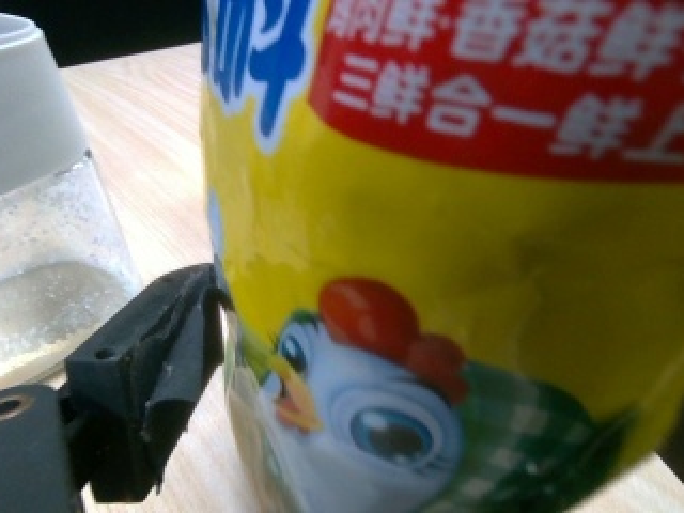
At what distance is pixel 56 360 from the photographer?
167 mm

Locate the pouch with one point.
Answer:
[546, 266]

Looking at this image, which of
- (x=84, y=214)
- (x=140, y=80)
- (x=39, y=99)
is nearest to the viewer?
(x=39, y=99)

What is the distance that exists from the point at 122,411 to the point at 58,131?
110 millimetres

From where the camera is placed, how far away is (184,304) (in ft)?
0.261

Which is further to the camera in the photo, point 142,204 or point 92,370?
point 142,204

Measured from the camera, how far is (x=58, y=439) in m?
0.054

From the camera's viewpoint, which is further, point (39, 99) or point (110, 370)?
point (39, 99)

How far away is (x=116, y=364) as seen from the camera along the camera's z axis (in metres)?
0.062

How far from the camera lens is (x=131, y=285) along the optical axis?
18.6 centimetres

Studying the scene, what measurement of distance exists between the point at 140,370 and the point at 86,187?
11.3 cm

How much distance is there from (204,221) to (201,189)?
0.038 metres

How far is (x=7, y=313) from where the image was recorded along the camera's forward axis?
0.151m

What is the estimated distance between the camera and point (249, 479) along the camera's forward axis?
0.439 ft

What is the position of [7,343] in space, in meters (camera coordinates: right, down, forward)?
(-0.110, 0.028, 0.155)

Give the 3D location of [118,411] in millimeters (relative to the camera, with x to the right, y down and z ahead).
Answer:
(-30, 21, 64)

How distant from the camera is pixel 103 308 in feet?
0.572
